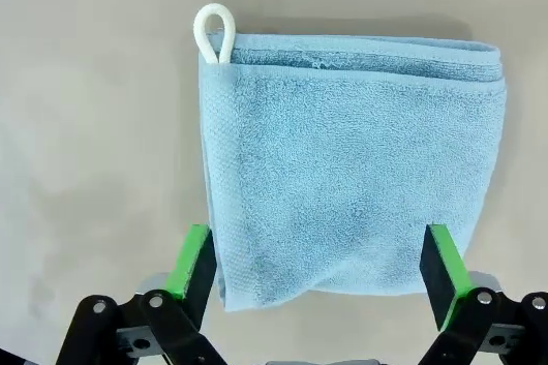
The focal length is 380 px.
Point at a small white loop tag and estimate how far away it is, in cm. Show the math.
Location: (210, 9)
Edges: (214, 3), (214, 63)
Apparent size = 63 - 3 = 60 px
Actual size ≈ 3.1 cm
Distance = focal length · actual size / apparent size = 380 · 3.1 / 60 = 19.6 cm
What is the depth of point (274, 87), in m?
0.197
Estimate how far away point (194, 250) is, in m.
0.120
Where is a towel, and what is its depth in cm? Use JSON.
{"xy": [345, 144], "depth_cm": 21.2}
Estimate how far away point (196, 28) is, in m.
0.184
